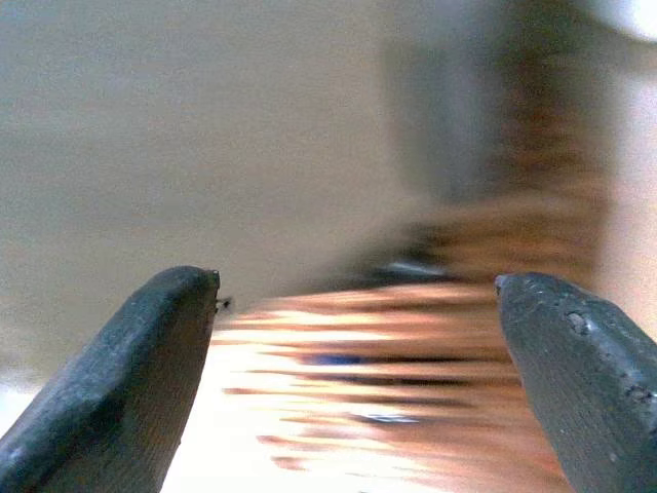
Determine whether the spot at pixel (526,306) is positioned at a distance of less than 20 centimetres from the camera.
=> Yes
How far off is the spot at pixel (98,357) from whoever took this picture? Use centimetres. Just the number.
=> 6.1
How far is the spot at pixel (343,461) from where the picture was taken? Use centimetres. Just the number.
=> 86.9
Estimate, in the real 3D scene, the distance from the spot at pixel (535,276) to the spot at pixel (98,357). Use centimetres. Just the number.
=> 8.3
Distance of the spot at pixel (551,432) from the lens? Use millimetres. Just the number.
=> 79
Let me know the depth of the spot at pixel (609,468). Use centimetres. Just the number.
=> 6.4
